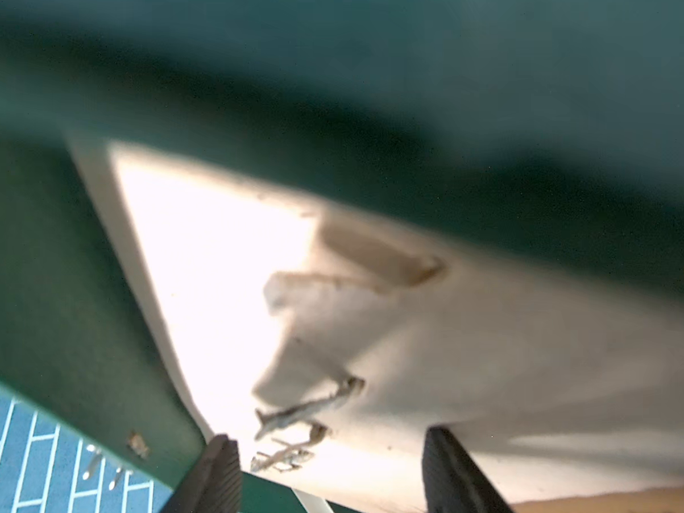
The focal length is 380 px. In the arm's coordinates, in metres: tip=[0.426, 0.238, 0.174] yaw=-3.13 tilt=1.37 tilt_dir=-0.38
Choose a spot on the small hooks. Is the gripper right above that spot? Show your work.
Small hooks: pixel (307, 406)
Going straight down, the gripper lands at: (385, 439)
Error right in the picture ≈ -0.002 m
Error up in the picture ≈ 0.009 m
Picture right, in the arm's axes = (cos(yaw), sin(yaw)) = (cos(-3.13), sin(-3.13)) = (-1.000, -0.012)
Picture up, in the arm's axes = (-sin(yaw), cos(yaw)) = (0.012, -1.000)
Move = error right × picture right + error up × picture up = -0.002 × (-1.000, -0.012) + 0.009 × (0.012, -1.000) = (0.002, -0.009) m
New position = tip + move = (0.426, 0.238) + (0.002, -0.009) = (0.428, 0.229) m
Distance to move = √(0.002² + (-0.009)²) = 0.009 m
Lined up (within 0.02 m)? 0.009 < 0.02, so yes
